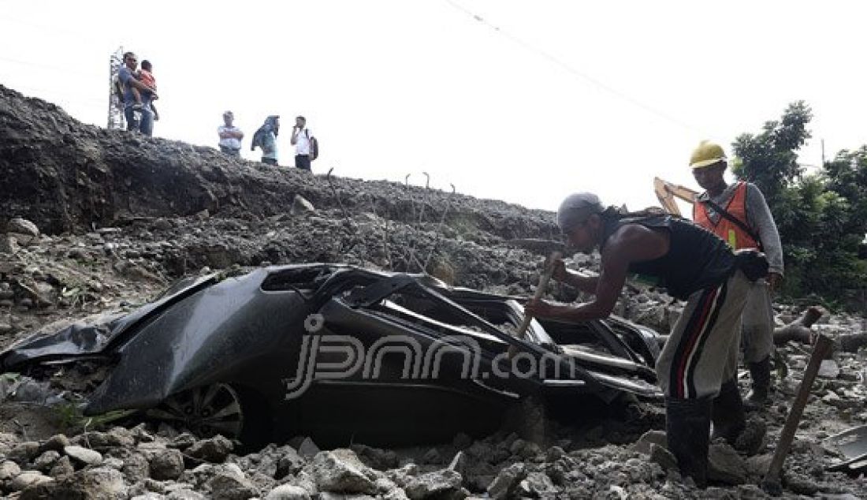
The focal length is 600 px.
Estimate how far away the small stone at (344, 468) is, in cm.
219.7
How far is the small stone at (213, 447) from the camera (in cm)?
255.7
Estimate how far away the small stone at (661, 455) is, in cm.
272.5
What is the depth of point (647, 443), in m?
2.982
